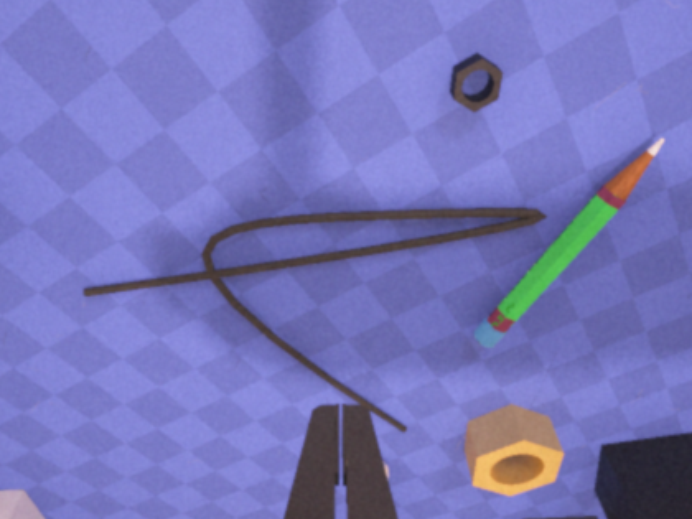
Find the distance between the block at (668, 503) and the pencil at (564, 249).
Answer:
5.6 inches
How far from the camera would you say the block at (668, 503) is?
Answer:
9.2 inches
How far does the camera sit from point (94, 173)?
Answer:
6.8 inches
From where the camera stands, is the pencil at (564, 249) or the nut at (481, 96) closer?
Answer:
the nut
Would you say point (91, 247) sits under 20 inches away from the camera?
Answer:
yes
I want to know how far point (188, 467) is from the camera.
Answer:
10.5 inches
